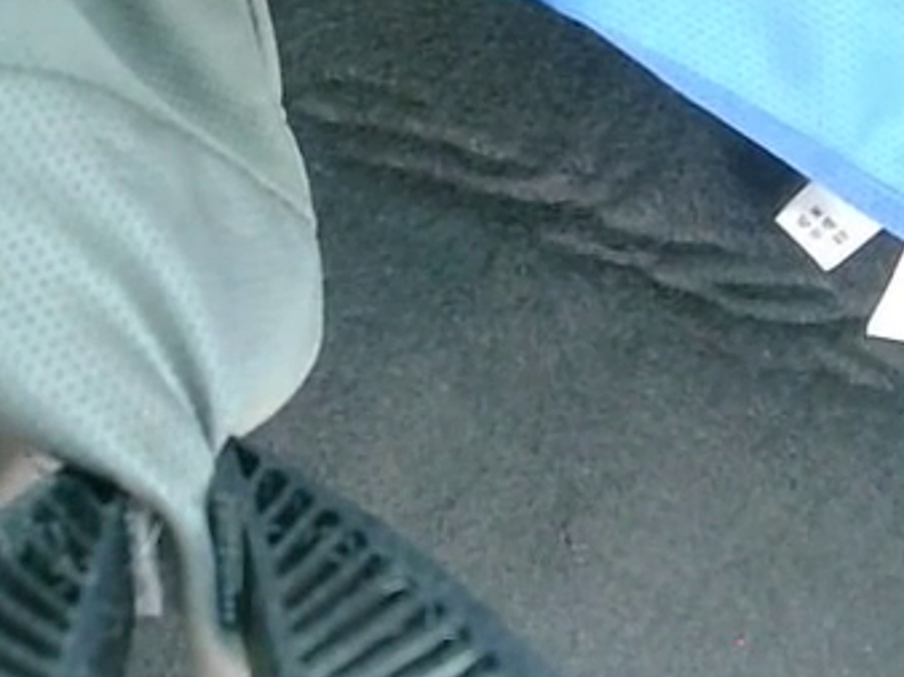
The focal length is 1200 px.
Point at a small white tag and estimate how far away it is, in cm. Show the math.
Pixel: (819, 220)
Edge pixels: (797, 194), (854, 251)
Size in the image = √((854 - 797)² + (251 - 194)²) = 81 px
Real size ≈ 1.7 cm
Distance = focal length · real size / size in the image = 1200 · 1.7 / 81 = 25.2 cm
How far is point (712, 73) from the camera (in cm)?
16.3
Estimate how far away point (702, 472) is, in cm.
24.3
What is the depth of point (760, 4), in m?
0.163
